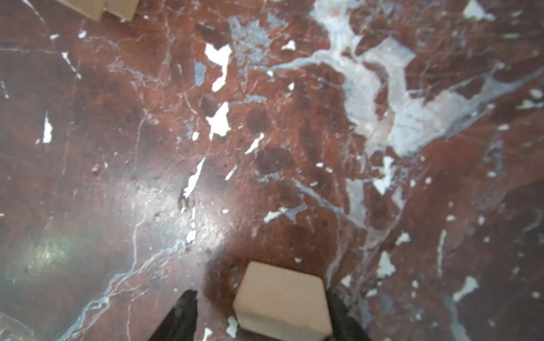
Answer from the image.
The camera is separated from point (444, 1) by 8.5 cm.
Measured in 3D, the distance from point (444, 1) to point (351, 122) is 4.7 cm.
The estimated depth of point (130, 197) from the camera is 10.4 cm.
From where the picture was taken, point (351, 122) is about 9.2 cm away.
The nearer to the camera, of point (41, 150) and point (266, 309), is point (266, 309).
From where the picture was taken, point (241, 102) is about 9.5 cm away.
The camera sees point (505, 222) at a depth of 9.1 cm.
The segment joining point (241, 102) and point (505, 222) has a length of 10.3 cm.
